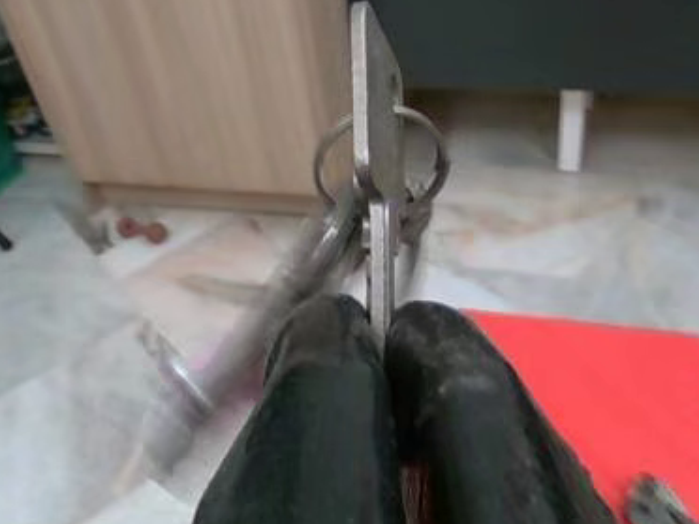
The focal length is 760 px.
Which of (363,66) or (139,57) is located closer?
(363,66)

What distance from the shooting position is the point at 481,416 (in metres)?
0.067

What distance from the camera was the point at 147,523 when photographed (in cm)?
95.9

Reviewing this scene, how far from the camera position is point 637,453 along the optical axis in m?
0.450

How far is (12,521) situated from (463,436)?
108.9cm

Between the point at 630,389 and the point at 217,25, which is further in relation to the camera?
the point at 217,25

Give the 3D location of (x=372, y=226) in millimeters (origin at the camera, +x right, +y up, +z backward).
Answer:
(3, 5, -110)

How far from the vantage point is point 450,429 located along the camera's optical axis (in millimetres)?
66

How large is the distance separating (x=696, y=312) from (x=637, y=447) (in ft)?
2.505

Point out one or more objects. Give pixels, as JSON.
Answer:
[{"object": "round wire ring", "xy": [438, 145]}]

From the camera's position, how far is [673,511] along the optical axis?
0.405m

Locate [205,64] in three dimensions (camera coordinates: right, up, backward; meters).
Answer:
(-0.238, 0.321, -1.237)

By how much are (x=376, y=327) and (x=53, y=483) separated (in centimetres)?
106.7

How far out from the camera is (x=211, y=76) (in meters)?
1.248

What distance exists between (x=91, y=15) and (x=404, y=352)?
1305 mm

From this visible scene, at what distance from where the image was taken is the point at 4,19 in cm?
130.0

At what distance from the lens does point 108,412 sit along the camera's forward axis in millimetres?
1116

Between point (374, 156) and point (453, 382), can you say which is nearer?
point (453, 382)
